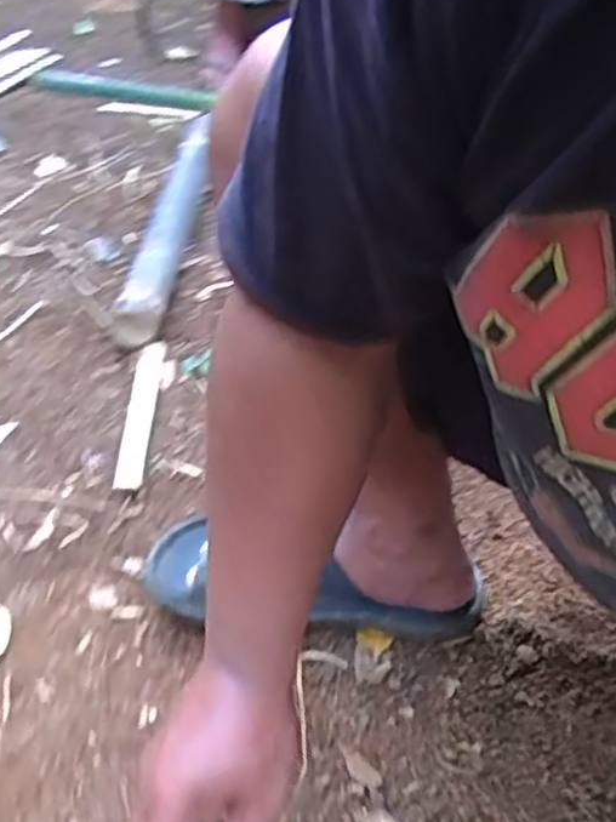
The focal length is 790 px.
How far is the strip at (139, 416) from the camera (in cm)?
89.7
